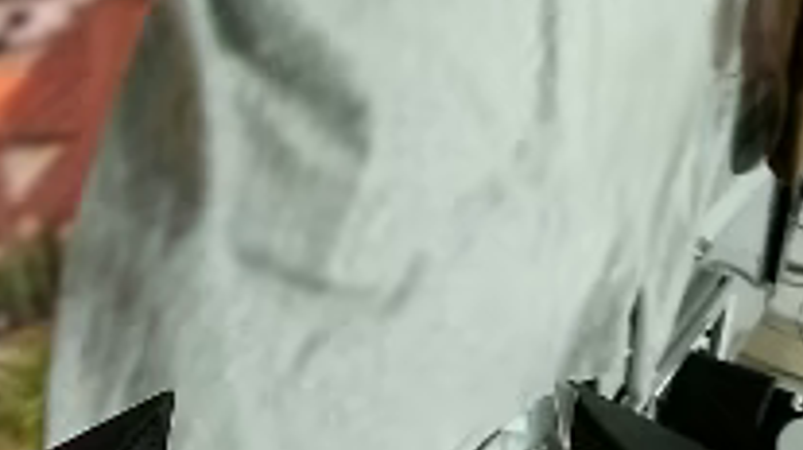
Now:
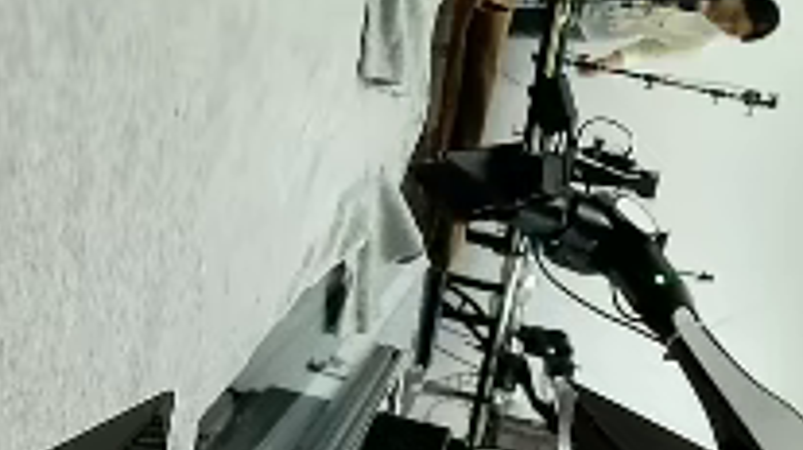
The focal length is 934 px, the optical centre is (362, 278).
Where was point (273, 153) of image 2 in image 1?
[519, 117]
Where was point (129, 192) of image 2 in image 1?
[311, 209]
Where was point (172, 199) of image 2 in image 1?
[372, 202]
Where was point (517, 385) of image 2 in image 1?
out of view
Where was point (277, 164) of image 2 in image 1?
[525, 128]
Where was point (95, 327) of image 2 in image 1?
[278, 349]
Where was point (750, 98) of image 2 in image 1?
out of view
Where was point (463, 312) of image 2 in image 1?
out of view
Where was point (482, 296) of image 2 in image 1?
out of view
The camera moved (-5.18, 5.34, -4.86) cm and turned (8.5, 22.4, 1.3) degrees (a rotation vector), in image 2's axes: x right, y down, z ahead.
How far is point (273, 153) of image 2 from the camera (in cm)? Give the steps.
In image 1: (519, 117)
Lens distortion: small
Without the rotation = (519, 117) rotated by (-8.5, -22.4, -1.3) degrees = (146, 258)
Shift in x = 146 − 273 = -127 px
Pixels from centre = 146 − 362 = -216 px
Depth = (focal length × move right − pixels from centre × move ahead) ÷ shift = (934 × (-5.18) − (-216) × (-4.86)) ÷ (-127) = (-4838.12 − 1049.76) ÷ (-127) = -5887.88 ÷ (-127) = 46.4 cm
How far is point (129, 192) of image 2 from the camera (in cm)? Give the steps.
In image 1: (311, 209)
Lens distortion: small
Without the rotation = (311, 209) rotated by (-8.5, -22.4, -1.3) degrees = (-85, 356)
Shift in x = -85 − 129 = -214 px
Pixels from centre = -85 − 362 = -447 px
Depth = (focal length × move right − pixels from centre × move ahead) ÷ shift = (934 × (-5.18) − (-447) × (-4.86)) ÷ (-214) = (-4838.12 − 2172.42) ÷ (-214) = -7010.54 ÷ (-214) = 32.8 cm
